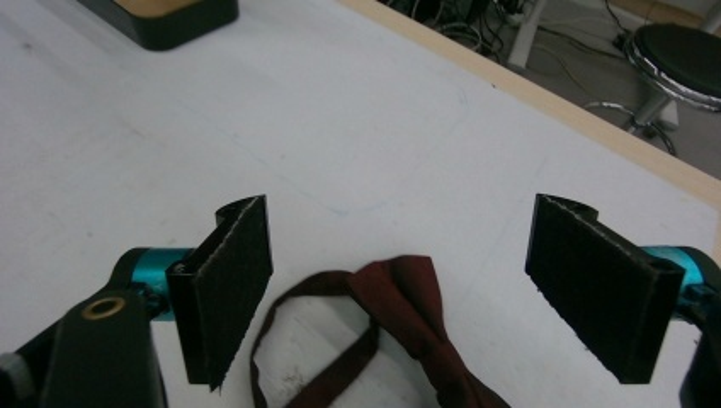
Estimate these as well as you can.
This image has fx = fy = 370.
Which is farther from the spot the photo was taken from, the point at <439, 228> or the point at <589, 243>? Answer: The point at <439, 228> is more distant.
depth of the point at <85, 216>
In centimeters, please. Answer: Around 21.0 centimeters.
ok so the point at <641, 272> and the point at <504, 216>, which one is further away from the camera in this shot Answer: Looks like the point at <504, 216>.
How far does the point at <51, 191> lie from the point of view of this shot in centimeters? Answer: Estimated at 21.6 centimeters.
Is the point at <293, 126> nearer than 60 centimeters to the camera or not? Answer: yes
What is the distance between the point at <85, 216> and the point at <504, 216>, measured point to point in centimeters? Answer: Around 25.6 centimeters, point to point.
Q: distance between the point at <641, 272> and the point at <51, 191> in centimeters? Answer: About 27.8 centimeters apart.
